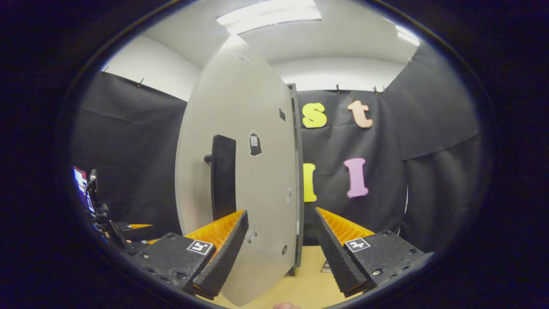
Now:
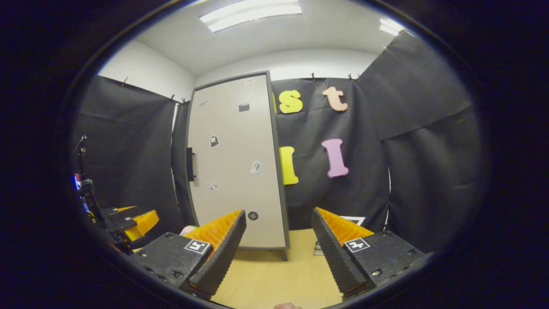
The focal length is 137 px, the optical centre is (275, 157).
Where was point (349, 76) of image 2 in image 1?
[374, 89]
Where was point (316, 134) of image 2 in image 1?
[339, 152]
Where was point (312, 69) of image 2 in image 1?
[337, 80]
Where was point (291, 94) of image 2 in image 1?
[315, 107]
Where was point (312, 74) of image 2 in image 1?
[337, 86]
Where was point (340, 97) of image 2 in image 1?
[365, 112]
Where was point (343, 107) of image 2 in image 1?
[368, 123]
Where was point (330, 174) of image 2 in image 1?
[349, 194]
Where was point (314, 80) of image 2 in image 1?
[339, 92]
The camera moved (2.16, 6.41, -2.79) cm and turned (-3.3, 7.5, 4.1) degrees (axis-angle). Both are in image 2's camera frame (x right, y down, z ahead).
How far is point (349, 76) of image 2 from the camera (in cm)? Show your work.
Same point in image 1: (374, 89)
Lens distortion: too large to triangulate
Depth ≈ 93.7 cm
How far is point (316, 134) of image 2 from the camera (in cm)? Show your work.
Same point in image 1: (339, 152)
Lens distortion: small
Corrected for the turn = (339, 152) rotated by (3.3, -7.5, -4.1) degrees = (318, 141)
Disparity in y = 141 - 134 = 7 px, too small to triangulate
Depth ≈ 93.1 cm
